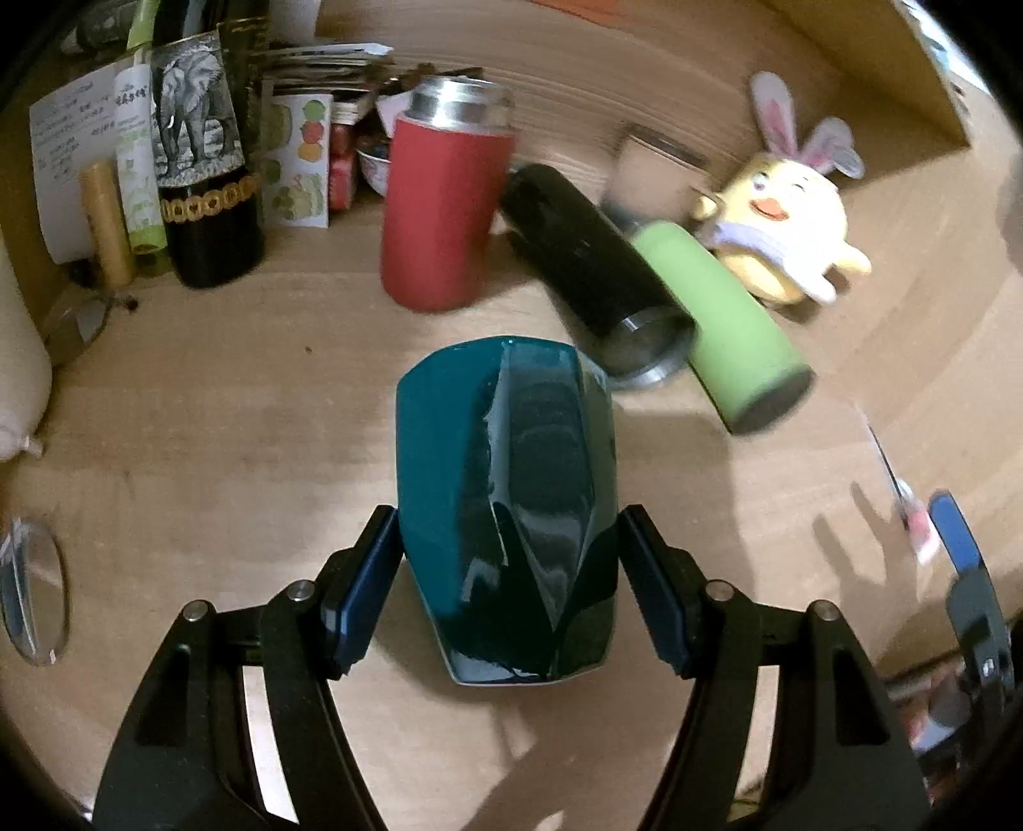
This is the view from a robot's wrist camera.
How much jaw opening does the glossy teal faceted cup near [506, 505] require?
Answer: roughly 5.8cm
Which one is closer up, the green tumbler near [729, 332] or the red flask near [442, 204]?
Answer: The red flask is the nearer one.
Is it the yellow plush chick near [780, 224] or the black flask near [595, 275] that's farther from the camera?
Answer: The farther one is the yellow plush chick.
